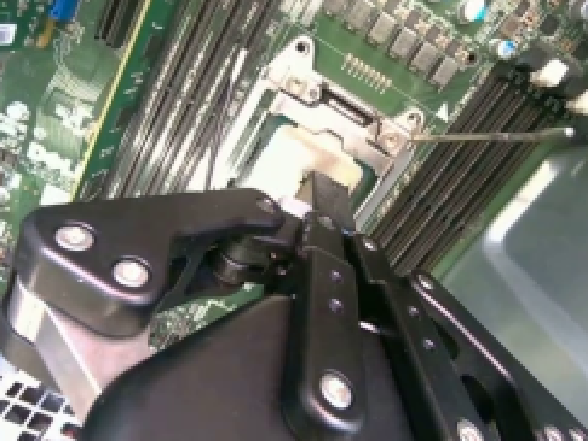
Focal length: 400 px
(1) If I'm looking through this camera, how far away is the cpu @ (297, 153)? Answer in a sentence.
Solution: I'd say 6.8 in.
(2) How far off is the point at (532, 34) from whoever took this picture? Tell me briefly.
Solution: 6.3 in or so.
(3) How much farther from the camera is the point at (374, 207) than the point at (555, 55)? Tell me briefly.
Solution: Approximately 1.7 in.
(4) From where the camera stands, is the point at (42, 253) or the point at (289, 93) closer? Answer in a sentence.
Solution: That would be the point at (42, 253).
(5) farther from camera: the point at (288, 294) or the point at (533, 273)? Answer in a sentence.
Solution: It would be the point at (533, 273).
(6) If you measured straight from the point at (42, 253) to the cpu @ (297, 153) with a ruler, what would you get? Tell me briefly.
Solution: Around 4.8 in.
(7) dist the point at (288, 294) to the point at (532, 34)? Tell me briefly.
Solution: Roughly 5.9 in.
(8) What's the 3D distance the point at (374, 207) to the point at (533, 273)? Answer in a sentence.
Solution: The distance is about 2.8 in.
